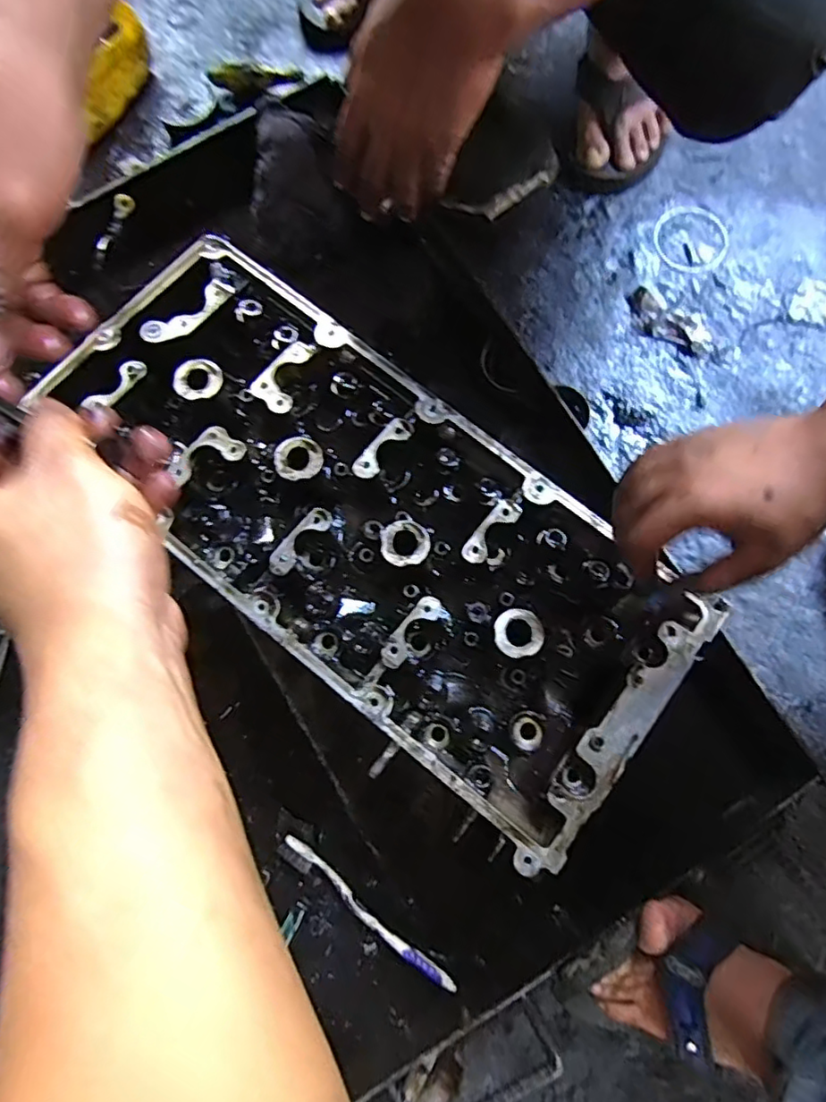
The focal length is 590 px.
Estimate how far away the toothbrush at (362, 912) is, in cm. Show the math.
Opposite edges: (284, 837), (454, 993)
Actual size parallel to the image plane ~ 19.3 cm
Size in pixels = sqrt((454 - 284)**2 + (993 - 837)**2) = 231 px
Distance = focal length * actual size / size in pixels = 590 * 19.3 / 231 = 49.3 cm
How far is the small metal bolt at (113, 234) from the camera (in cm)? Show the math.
Opposite edges: (128, 194), (99, 266)
Actual size parallel to the image plane ~ 6.1 cm
Size in pixels = sqrt((128 - 99)**2 + (266 - 194)**2) = 78 px
Distance = focal length * actual size / size in pixels = 590 * 6.1 / 78 = 46.1 cm
